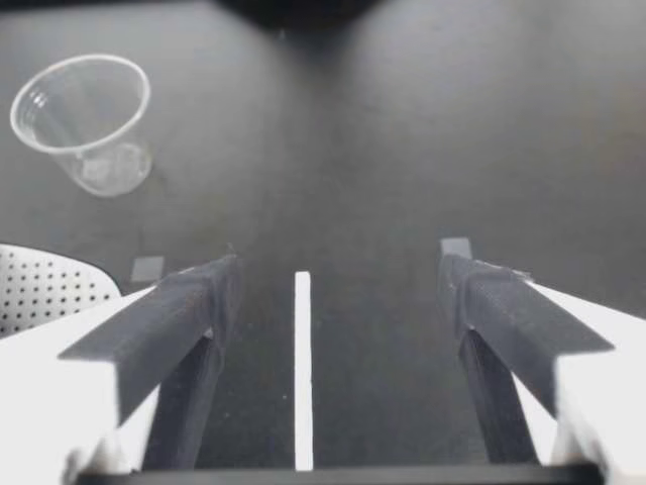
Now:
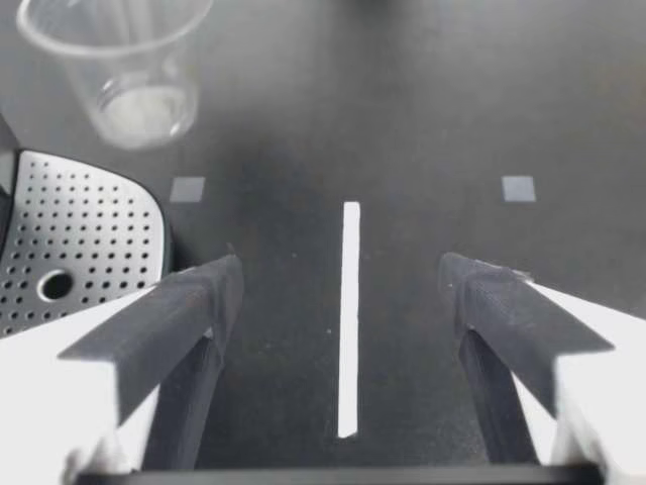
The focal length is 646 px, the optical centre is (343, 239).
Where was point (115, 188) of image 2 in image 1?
[77, 274]
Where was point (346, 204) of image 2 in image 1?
[297, 274]
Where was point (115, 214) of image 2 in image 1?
[77, 299]
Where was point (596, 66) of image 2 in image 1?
[522, 131]
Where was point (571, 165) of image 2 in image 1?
[504, 224]
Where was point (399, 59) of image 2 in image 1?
[342, 135]
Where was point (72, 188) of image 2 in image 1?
[36, 276]
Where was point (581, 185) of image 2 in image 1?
[514, 242]
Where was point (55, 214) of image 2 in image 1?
[20, 302]
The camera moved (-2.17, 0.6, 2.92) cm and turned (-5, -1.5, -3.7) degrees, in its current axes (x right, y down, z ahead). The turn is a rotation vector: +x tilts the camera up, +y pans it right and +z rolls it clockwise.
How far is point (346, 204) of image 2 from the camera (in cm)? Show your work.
In image 1: (297, 274)
Lens distortion: small
Without the rotation = (297, 274) rotated by (5, 1.5, 3.7) degrees = (314, 215)
Parallax in x = 314 − 346 = -32 px
Pixels from centre = 314 − 343 = -29 px
Depth = (focal length × move right − pixels from centre × move ahead) ÷ parallax = (646 × (-2.17) − (-29) × 2.92) ÷ (-32) = (-1401.82 − (-84.68)) ÷ (-32) = -1317.14 ÷ (-32) = 41.2 cm
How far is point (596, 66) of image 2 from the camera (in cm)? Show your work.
In image 1: (522, 131)
Lens distortion: small
Without the rotation = (522, 131) rotated by (5, 1.5, 3.7) degrees = (552, 84)
Parallax in x = 552 − 596 = -44 px
Pixels from centre = 552 − 343 = 209 px
Depth = (focal length × move right − pixels from centre × move ahead) ÷ parallax = (646 × (-2.17) − 209 × 2.92) ÷ (-44) = (-1401.82 − 610.28) ÷ (-44) = -2012.1 ÷ (-44) = 45.7 cm
